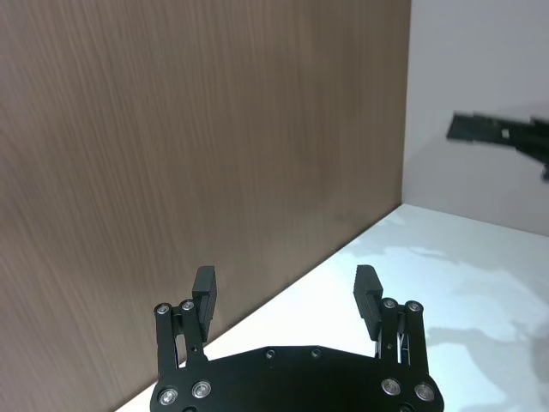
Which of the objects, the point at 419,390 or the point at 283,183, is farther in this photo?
the point at 283,183

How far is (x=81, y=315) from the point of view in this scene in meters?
0.33

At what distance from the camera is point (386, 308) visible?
157 mm

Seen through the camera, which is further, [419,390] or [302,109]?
[302,109]

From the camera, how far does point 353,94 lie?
552 millimetres

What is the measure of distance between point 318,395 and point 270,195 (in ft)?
1.22

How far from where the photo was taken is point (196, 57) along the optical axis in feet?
1.15

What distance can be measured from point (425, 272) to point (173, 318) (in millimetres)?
501

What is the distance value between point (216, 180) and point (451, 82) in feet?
1.57

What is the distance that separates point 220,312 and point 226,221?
131mm

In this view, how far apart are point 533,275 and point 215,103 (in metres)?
0.53

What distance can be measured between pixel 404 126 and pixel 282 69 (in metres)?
0.37

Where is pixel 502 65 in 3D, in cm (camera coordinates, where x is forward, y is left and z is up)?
(54.4, -37.2, 23.1)

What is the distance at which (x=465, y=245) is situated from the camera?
1.988 feet

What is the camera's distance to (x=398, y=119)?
2.207 feet

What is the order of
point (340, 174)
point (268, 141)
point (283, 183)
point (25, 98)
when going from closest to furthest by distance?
point (25, 98)
point (268, 141)
point (283, 183)
point (340, 174)

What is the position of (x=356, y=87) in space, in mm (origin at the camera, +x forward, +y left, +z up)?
(552, -136, 197)

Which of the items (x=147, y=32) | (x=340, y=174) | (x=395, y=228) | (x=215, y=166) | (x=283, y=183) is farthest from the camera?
(x=395, y=228)

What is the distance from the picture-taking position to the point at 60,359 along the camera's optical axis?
1.081 feet

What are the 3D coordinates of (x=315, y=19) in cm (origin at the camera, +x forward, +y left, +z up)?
(45.3, -5.6, 25.4)

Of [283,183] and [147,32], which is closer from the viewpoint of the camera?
[147,32]

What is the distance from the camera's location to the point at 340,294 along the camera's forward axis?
528 millimetres

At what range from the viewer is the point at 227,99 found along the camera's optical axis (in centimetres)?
39.1
